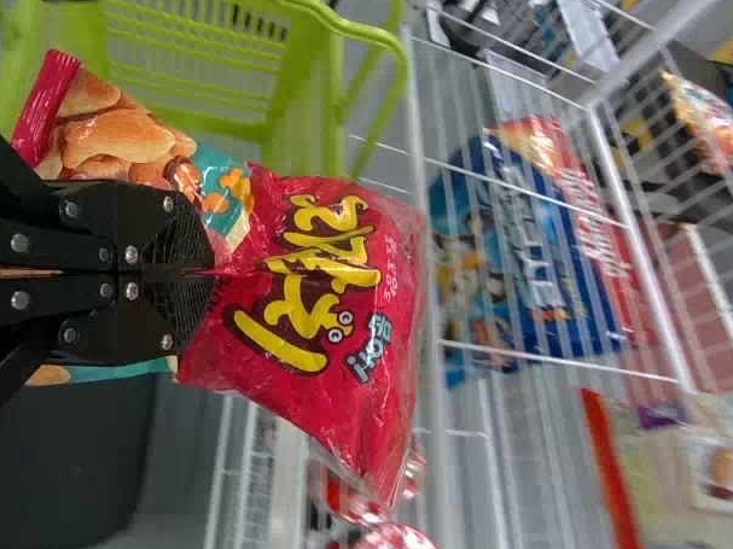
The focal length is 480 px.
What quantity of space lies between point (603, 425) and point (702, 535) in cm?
7.8

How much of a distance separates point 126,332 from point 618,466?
304 mm

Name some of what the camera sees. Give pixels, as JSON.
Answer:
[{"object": "glossy red snack bag", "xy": [333, 284]}]

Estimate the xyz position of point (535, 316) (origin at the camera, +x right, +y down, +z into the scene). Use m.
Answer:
(0.162, 0.041, 0.454)

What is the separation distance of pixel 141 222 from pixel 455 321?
41.3 cm

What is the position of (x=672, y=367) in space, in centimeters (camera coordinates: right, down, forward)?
(26.7, 8.2, 40.9)

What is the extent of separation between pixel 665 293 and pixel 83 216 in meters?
0.498

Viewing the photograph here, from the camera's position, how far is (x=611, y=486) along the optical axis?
304mm

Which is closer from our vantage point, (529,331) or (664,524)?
(664,524)

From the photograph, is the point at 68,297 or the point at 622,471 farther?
the point at 622,471

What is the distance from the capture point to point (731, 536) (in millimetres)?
247

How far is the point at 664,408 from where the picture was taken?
0.291 m

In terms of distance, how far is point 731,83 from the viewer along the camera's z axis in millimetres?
1469

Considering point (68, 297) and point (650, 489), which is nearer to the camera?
point (68, 297)

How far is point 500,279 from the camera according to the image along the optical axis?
482 mm

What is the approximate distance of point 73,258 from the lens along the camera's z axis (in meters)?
0.109

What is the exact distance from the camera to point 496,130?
0.529m

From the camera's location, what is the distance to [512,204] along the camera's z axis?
49.3 centimetres
